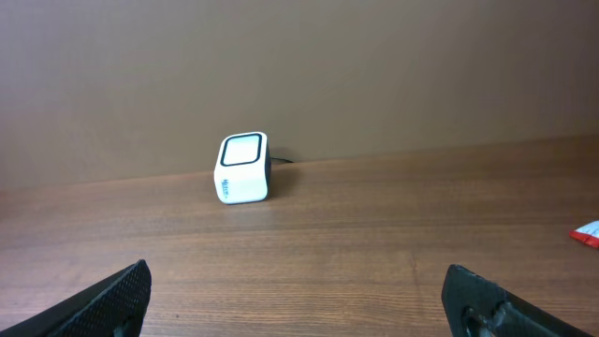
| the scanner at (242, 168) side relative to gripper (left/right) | left |
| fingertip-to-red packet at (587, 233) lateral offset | 31 cm to the right |
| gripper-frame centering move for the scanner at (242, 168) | 9 cm to the left, then 14 cm down |
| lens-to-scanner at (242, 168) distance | 51 cm |
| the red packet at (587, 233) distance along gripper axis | 20 cm |
